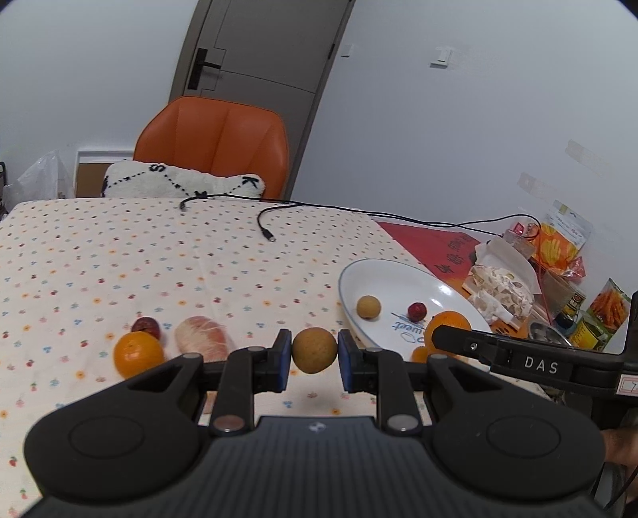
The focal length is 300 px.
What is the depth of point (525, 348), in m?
0.14
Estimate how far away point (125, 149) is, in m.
1.26
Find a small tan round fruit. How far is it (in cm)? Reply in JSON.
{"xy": [314, 350], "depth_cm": 14.1}
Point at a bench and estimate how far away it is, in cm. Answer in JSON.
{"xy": [120, 255], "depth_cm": 28.9}
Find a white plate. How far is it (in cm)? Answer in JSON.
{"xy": [383, 271], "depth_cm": 38.3}
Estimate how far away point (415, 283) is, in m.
0.39
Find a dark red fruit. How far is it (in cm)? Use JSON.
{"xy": [146, 327], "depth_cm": 20.1}
